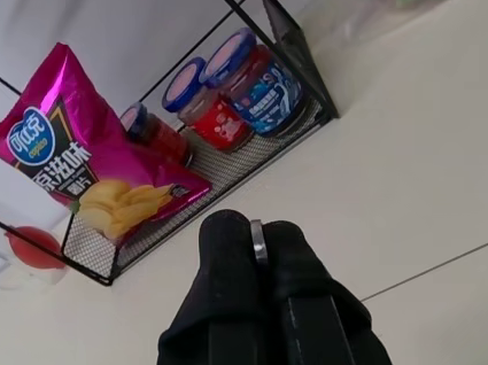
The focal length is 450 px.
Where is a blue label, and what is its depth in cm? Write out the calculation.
Location: (30, 140)
Edge pixels: (17, 124), (51, 158)
Size in the image = sqrt((51 - 17)^2 + (158 - 124)^2) = 48 px
True size ≈ 4.5 cm
Depth = focal length * true size / size in the image = 450 * 4.5 / 48 = 42.2 cm
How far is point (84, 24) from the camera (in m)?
0.560
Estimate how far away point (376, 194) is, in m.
0.289
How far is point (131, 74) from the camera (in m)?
0.597
